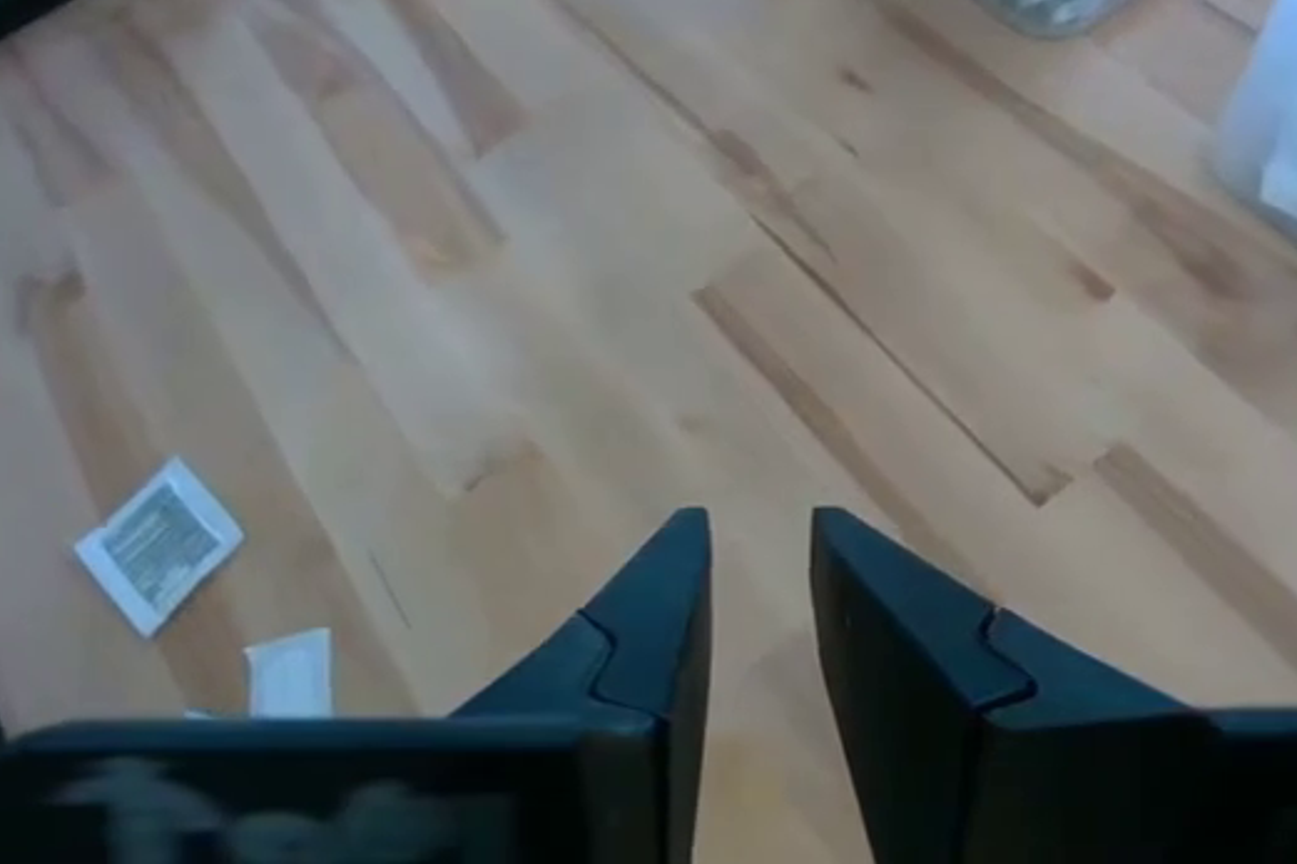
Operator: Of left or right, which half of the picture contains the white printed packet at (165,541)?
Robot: Left
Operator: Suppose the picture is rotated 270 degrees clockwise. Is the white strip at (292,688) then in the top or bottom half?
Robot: Bottom
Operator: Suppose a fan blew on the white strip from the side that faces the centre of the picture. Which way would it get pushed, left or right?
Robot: Left
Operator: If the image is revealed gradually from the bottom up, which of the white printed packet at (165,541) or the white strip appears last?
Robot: The white printed packet
